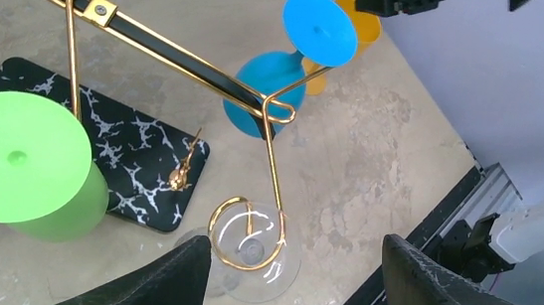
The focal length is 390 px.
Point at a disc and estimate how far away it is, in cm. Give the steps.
Pixel: (41, 142)
Endpoints: (42, 97), (42, 216)
Size in the image = 216 - 97 = 119 px
True size ≈ 6.9 cm
Distance = focal length * true size / size in the image = 390 * 6.9 / 119 = 22.6 cm
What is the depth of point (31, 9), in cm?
51.2
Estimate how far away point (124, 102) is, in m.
0.531
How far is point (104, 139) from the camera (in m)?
0.486
